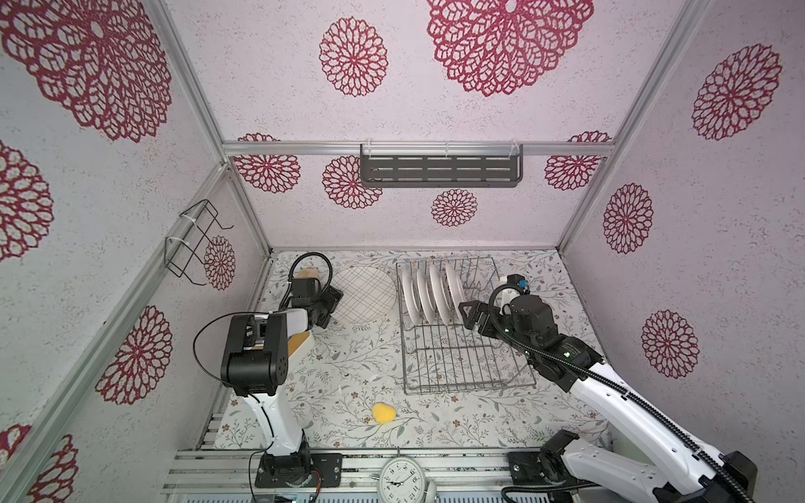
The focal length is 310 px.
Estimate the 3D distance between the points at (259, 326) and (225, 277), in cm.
52.9
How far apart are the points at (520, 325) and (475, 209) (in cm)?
67.9
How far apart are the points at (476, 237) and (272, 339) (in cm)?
93.8
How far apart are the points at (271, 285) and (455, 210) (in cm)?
72.7
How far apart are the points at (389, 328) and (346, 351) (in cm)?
15.4
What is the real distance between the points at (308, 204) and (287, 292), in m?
0.426
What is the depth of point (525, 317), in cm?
55.6
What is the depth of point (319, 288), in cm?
89.8
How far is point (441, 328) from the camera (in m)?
0.980
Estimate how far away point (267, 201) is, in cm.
110.0
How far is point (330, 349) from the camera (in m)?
0.970
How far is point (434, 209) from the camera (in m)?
1.153
